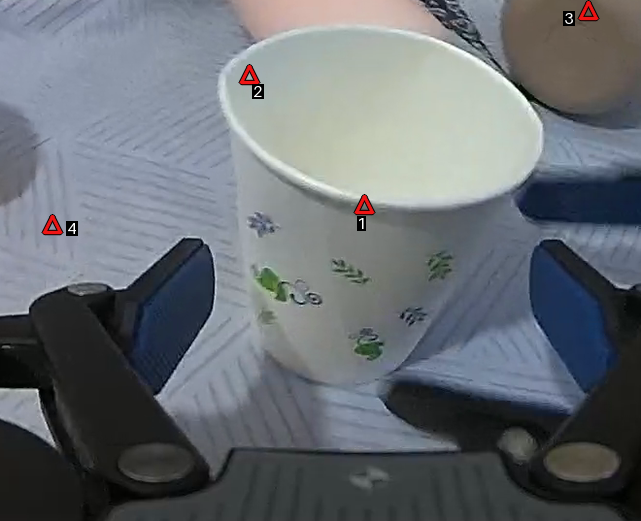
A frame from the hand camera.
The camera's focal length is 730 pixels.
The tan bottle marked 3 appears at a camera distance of two hundred sixty-nine millimetres.
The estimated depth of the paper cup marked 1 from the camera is one hundred thirty-nine millimetres.
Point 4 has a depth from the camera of two hundred twenty-six millimetres.
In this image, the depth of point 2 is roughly one hundred sixty-three millimetres.
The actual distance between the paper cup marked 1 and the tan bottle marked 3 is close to one hundred eighty-seven millimetres.
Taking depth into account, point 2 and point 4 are one hundred millimetres apart.
